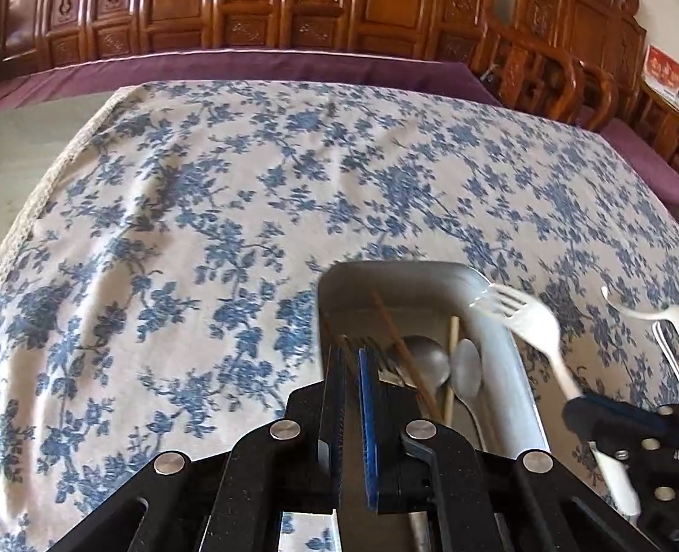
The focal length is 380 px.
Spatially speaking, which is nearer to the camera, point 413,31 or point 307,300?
point 307,300

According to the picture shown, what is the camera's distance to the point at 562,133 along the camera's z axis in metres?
0.597

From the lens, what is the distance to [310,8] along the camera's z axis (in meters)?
0.960

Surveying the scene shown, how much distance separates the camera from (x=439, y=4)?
965 mm

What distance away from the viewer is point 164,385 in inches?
8.80

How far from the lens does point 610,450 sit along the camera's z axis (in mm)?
116

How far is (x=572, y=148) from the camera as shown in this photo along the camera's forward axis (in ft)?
1.831

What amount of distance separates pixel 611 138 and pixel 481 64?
50.0 centimetres

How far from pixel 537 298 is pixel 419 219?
0.450 ft

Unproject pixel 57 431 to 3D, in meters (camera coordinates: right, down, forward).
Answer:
(-0.192, 0.107, 0.184)

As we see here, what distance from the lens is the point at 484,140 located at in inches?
19.87

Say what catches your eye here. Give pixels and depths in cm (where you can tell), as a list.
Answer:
- worktop [183, 227]: 31.6 cm
- metal tray [523, 379]: 20.0 cm
- white plastic fork [532, 323]

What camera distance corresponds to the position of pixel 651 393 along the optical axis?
9.88 inches

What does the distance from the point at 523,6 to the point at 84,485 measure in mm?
1580

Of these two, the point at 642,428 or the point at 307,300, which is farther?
the point at 307,300

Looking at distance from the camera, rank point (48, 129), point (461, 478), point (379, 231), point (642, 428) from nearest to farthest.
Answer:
1. point (461, 478)
2. point (642, 428)
3. point (379, 231)
4. point (48, 129)

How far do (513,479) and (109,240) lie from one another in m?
0.341

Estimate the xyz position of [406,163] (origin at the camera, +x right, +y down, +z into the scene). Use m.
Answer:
(0.079, -0.133, 0.426)
